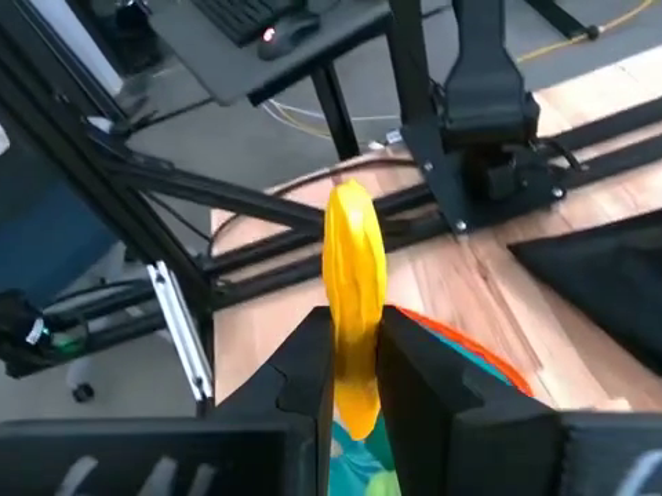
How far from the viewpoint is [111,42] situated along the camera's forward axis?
10.799 ft

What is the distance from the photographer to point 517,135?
407mm

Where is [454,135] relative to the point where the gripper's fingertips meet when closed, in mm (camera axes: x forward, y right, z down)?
(305, 106, -122)

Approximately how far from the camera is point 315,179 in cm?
64.2

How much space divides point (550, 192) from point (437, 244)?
0.427ft

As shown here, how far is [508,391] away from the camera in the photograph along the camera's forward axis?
6.5cm

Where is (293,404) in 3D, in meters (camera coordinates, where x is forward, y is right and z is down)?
(0.061, -0.005, 0.021)

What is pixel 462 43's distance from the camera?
0.393 m

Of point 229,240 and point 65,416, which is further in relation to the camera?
point 65,416

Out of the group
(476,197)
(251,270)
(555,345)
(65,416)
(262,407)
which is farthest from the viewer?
(65,416)

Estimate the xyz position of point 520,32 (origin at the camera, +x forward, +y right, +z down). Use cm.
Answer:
(231.9, 97.6, -111.4)

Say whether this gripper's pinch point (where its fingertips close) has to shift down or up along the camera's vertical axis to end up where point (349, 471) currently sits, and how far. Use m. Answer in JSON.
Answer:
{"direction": "down", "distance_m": 0.170}

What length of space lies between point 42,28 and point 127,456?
3.155m

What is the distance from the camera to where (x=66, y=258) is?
4.090ft

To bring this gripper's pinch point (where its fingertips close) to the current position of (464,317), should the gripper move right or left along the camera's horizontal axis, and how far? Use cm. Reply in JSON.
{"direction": "right", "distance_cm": 12.5}

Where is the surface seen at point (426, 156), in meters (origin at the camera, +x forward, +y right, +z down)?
(0.565, 0.120, -0.115)

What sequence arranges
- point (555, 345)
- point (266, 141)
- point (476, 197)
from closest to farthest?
point (555, 345)
point (476, 197)
point (266, 141)

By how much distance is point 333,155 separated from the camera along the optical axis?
6.946 ft

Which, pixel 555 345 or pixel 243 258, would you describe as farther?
pixel 243 258

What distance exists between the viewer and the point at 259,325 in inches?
20.18

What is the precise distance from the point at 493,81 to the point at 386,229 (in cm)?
19.0

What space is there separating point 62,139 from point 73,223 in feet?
3.744

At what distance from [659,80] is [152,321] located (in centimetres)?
70.8

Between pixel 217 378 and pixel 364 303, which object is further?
pixel 217 378

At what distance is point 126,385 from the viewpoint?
1.580 meters

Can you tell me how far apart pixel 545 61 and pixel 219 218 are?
205.8cm

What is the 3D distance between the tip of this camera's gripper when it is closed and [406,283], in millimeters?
392
